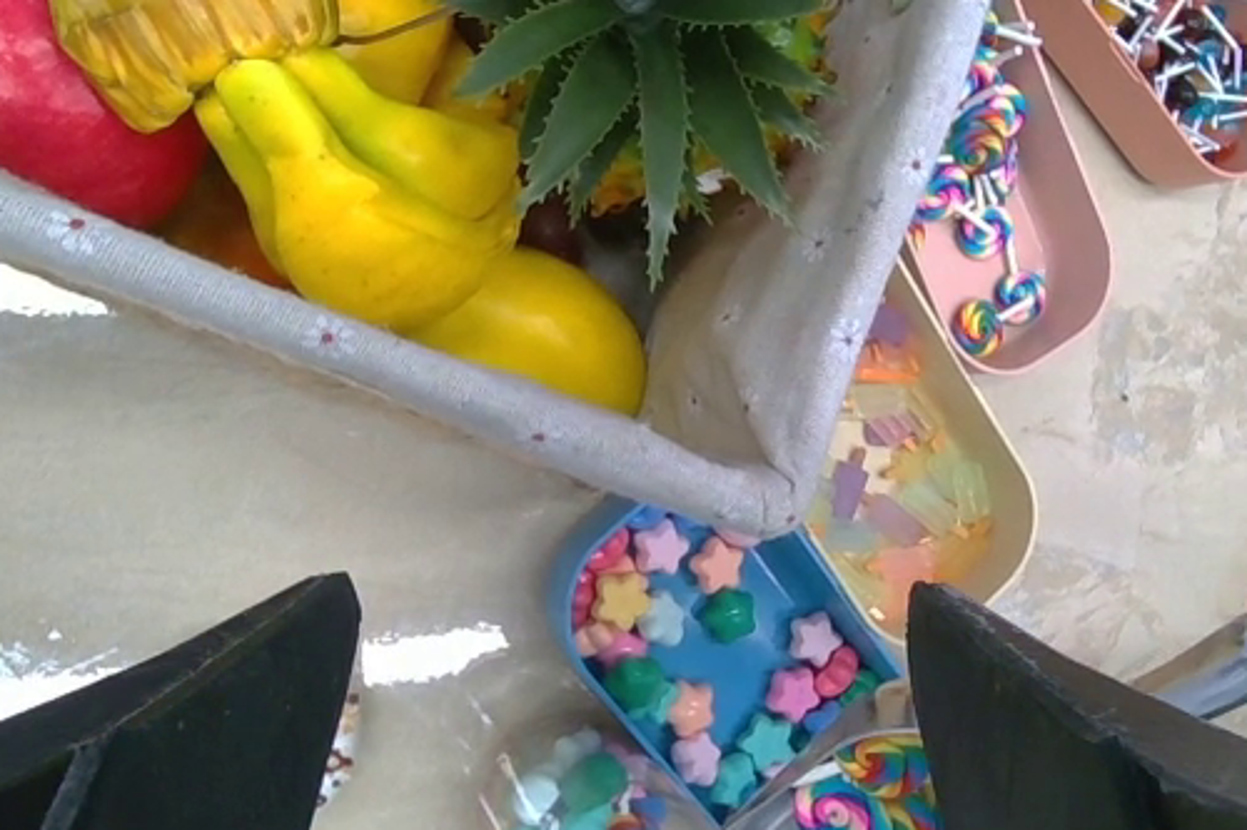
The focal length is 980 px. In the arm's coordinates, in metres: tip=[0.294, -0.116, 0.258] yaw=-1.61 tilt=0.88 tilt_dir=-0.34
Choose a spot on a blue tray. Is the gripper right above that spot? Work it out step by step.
Blue tray: pixel (791, 584)
Where the gripper would land: (437, 497)
Offset right in the picture ≈ 0.150 m
Offset up in the picture ≈ -0.041 m
Picture right, in the arm's axes = (cos(yaw), sin(yaw)) = (cos(-1.61), sin(-1.61)) = (-0.039, -0.999)
Picture up, in the arm's axes = (-sin(yaw), cos(yaw)) = (0.999, -0.039)
Move = offset right · picture right + offset up · picture up = 0.150 · (-0.039, -0.999) + (-0.041) · (0.999, -0.039) = (-0.047, -0.148) m
New position = tip + move = (0.294, -0.116) + (-0.047, -0.148) = (0.247, -0.264) m
Distance to move = √((-0.047)² + (-0.148)²) = 0.155 m
Lined up (within 0.02 m)? 0.155 ≥ 0.02, so no
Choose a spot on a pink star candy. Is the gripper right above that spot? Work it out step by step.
Pink star candy: pixel (657, 547)
Where the gripper would land: (437, 497)
Offset right in the picture ≈ 0.084 m
Offset up in the picture ≈ -0.021 m
Picture right, in the arm's axes = (cos(yaw), sin(yaw)) = (cos(-1.61), sin(-1.61)) = (-0.039, -0.999)
Picture up, in the arm's axes = (-sin(yaw), cos(yaw)) = (0.999, -0.039)
Move = offset right · picture right + offset up · picture up = 0.084 · (-0.039, -0.999) + (-0.021) · (0.999, -0.039) = (-0.024, -0.083) m
New position = tip + move = (0.294, -0.116) + (-0.024, -0.083) = (0.270, -0.199) m
Distance to move = √((-0.024)² + (-0.083)²) = 0.086 m
Lined up (within 0.02 m)? 0.086 ≥ 0.02, so no
